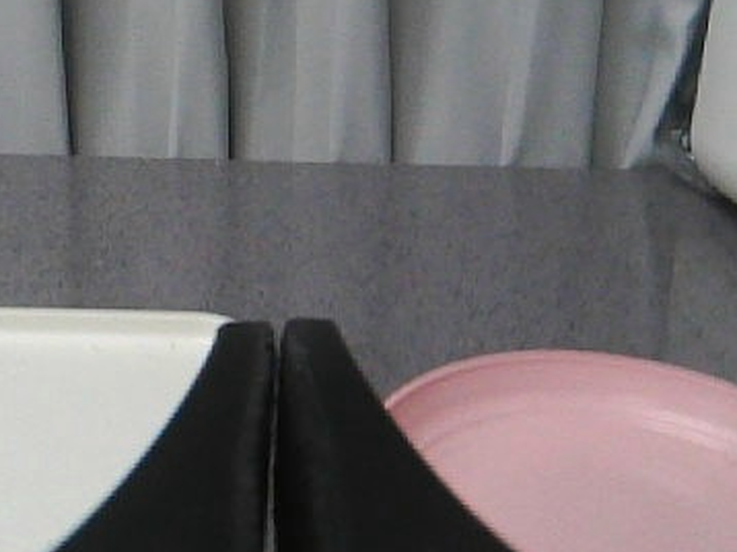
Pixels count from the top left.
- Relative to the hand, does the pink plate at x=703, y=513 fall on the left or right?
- Right
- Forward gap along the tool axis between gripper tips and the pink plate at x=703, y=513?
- ~20.2cm
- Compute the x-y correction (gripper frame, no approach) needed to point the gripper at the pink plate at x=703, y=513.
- Right 15.9cm and down 19.6cm
